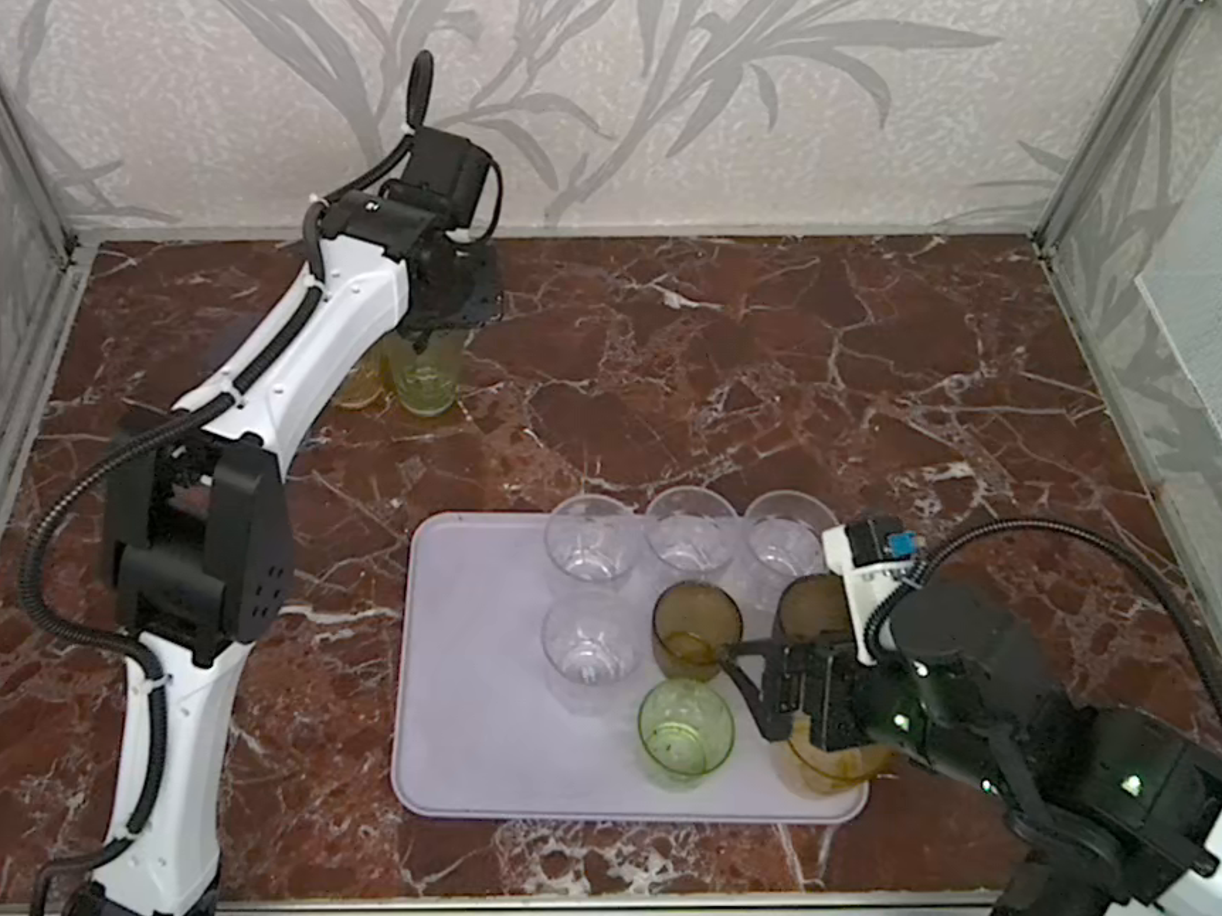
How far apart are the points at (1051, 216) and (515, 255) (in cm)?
64.4
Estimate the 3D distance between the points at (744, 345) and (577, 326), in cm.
18.4
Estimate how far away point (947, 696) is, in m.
0.581
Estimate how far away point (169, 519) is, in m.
0.594
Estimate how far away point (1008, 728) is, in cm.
55.6
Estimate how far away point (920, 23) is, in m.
1.076
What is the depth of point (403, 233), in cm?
69.7
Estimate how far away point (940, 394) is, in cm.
110.1
